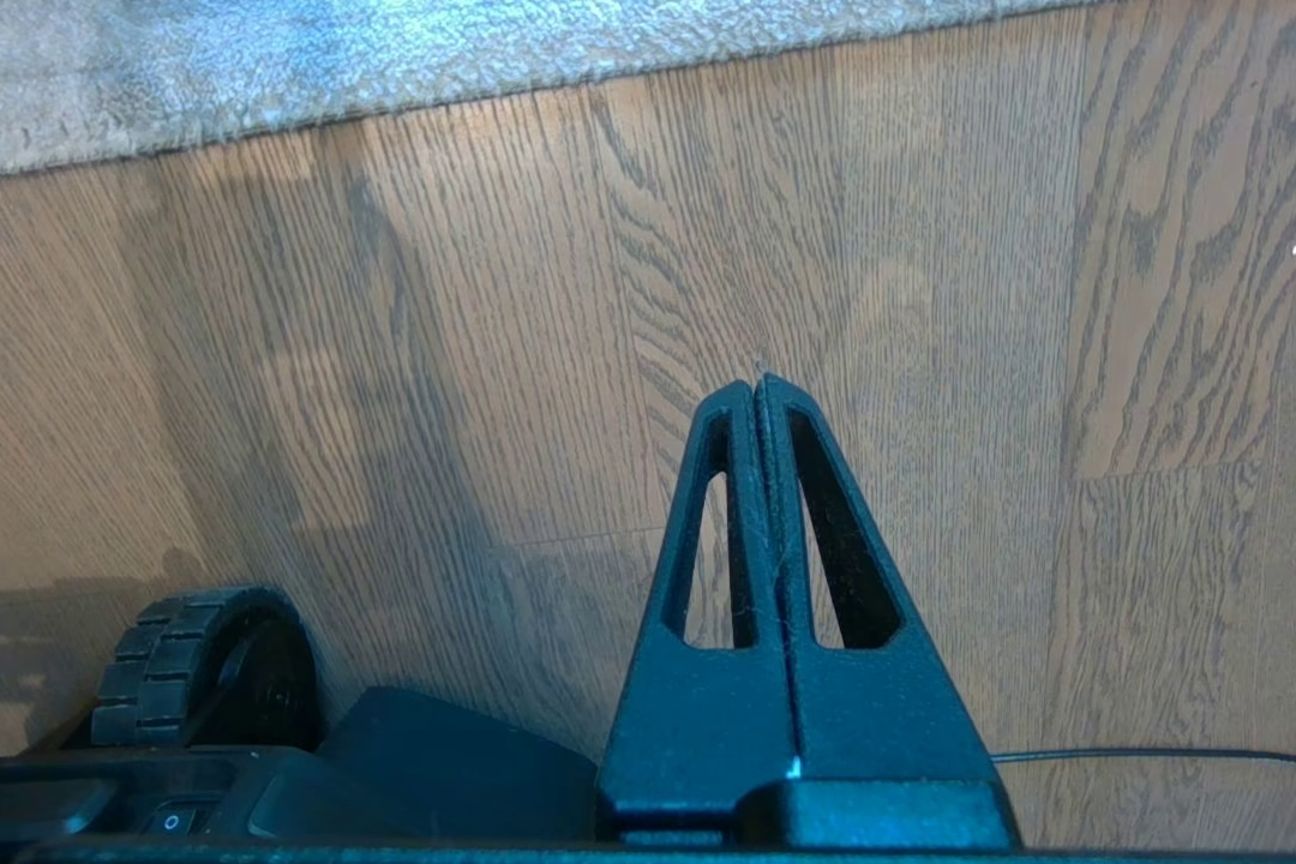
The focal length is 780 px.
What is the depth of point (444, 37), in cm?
38.3
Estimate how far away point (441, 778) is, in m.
0.479
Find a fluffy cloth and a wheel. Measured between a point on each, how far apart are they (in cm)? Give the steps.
Fluffy cloth: at (69, 79), depth ~ 39.0 cm
Wheel: at (207, 682), depth ~ 43.8 cm
Gap in the image plane ~ 32.4 cm
Depth gap = 43.8 - 39.0 = 4.8 cm
Distance = sqrt(gap in the image plane**2 + depth gap**2) = sqrt(32.4**2 + 4.8**2) = 32.8 cm
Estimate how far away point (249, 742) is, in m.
0.462
